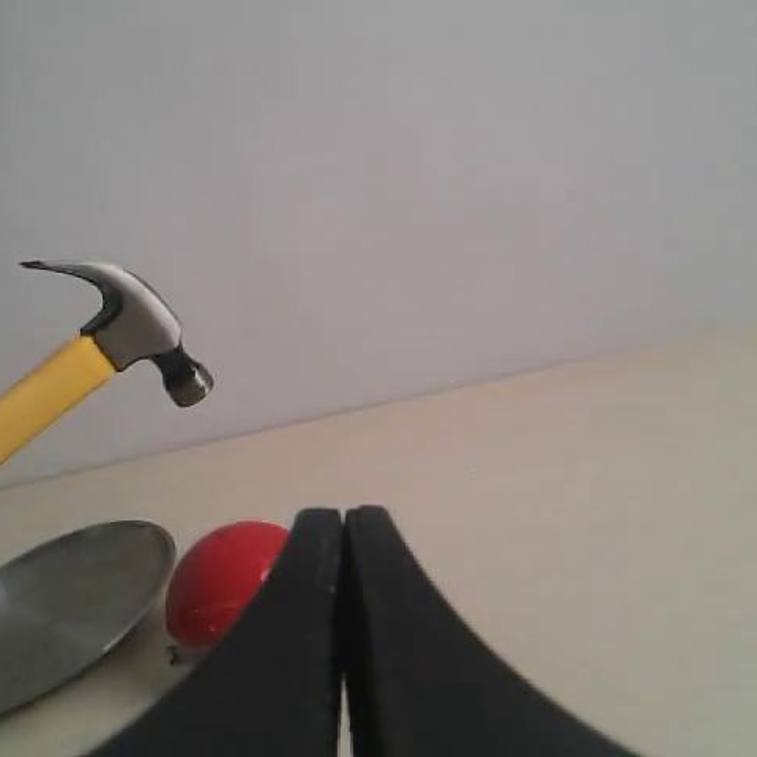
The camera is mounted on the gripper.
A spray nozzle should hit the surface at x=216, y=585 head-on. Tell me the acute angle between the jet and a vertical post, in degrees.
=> About 39°.
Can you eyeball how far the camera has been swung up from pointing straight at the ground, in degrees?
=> About 69°.
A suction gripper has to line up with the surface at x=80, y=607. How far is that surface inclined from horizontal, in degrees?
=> About 2°.
